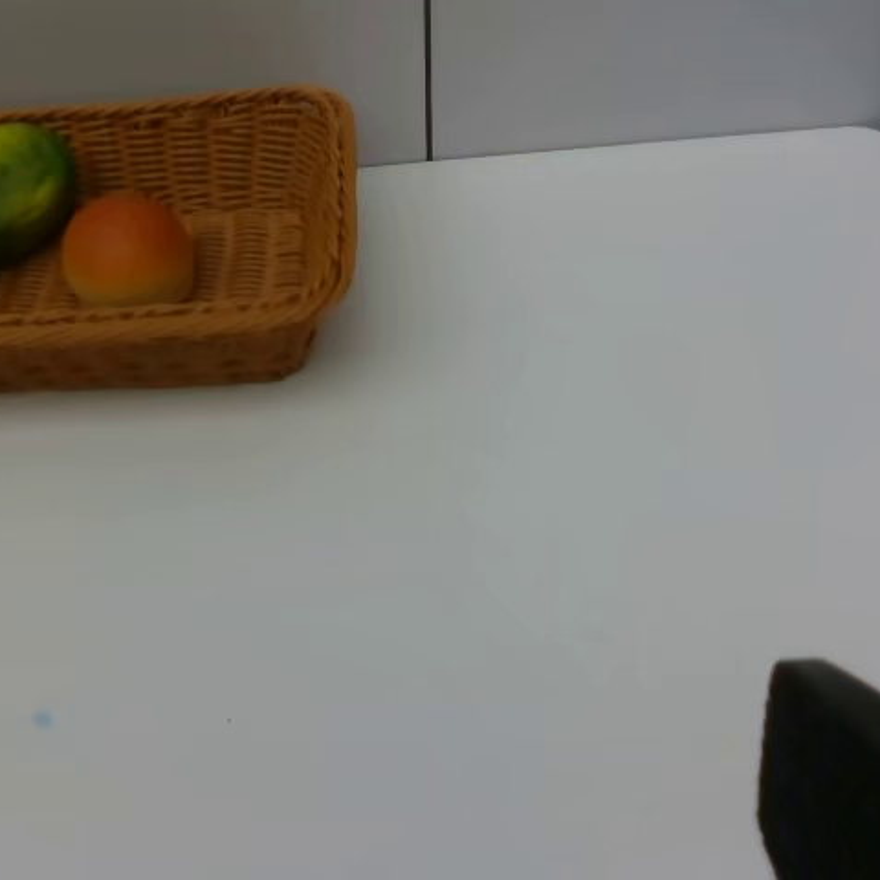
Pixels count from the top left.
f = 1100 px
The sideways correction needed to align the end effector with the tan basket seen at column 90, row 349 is 103 millimeters to the left.
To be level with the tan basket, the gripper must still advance 392 millimeters.
